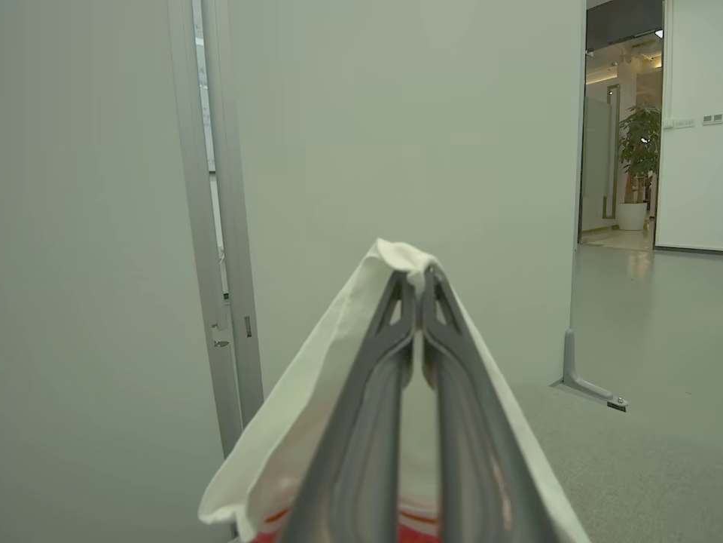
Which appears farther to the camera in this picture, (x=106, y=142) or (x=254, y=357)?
(x=254, y=357)

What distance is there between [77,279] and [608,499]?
25.82 inches

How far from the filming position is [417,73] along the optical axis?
65.0 centimetres

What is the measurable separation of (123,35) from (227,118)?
0.471 feet

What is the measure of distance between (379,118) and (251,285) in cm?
35.8

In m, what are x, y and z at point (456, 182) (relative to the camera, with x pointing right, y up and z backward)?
(0.191, 0.179, -0.721)

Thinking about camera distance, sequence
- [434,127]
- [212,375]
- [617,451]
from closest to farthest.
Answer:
[617,451] < [212,375] < [434,127]

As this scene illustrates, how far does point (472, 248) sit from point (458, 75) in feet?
1.12

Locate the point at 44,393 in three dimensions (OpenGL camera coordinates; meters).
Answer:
(-0.395, -0.152, -0.488)

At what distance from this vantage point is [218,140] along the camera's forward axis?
1.737 feet

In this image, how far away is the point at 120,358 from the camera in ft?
1.73

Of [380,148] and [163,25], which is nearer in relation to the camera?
[163,25]

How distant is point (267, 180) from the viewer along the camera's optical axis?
57.7 centimetres

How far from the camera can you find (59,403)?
0.50 m

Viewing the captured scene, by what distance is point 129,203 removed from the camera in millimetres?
494

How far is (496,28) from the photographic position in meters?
0.69

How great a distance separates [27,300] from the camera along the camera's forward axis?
462 mm

